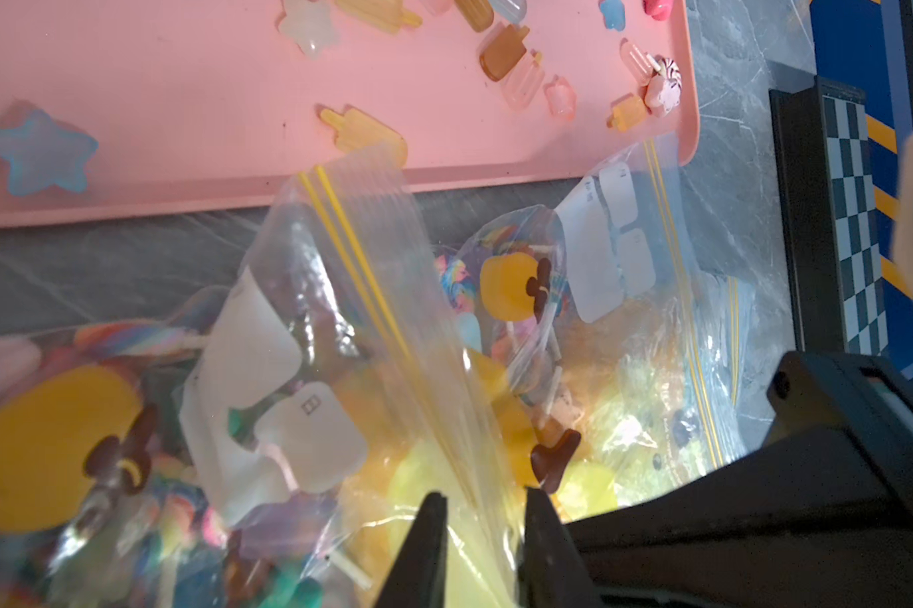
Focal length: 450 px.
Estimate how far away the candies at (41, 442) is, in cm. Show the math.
True size: about 2.2 cm
Edge pixels: (6, 403), (86, 494)
Apparent size = sqrt((86 - 6)^2 + (494 - 403)^2) = 121 px
Depth = focal length * true size / apparent size = 450 * 2.2 / 121 = 8.2 cm
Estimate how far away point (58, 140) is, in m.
0.117
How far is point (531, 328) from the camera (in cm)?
17.5
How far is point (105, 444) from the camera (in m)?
0.089
